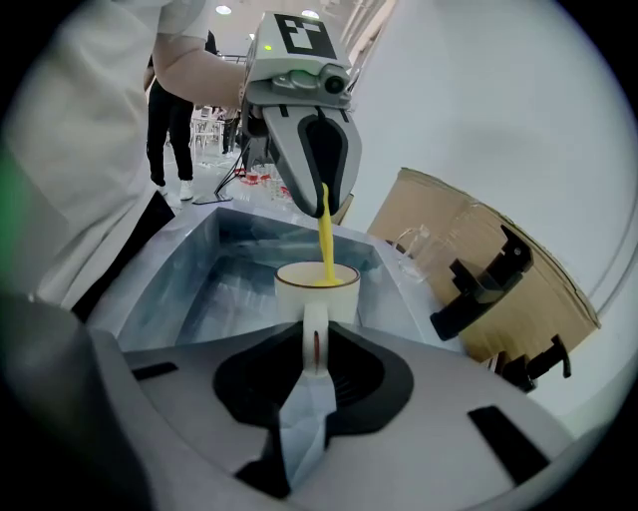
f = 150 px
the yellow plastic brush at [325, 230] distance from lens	12.8 cm
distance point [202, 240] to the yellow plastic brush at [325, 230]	21.5 cm
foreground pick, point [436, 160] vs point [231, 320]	point [231, 320]
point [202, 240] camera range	21.2 cm
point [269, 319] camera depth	24.8 cm
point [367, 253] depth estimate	34.5 cm
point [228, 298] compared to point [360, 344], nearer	point [360, 344]
